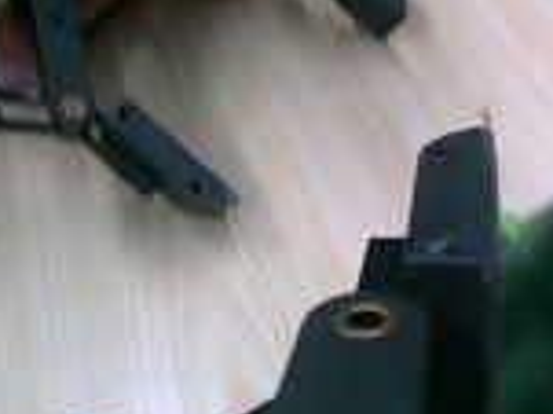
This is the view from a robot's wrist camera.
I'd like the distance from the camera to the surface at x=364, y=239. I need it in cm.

22.4 centimetres

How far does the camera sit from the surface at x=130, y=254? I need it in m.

0.248 metres

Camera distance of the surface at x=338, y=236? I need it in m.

0.227 metres

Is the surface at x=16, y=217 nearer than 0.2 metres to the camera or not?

Nope

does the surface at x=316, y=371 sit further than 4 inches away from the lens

Nope

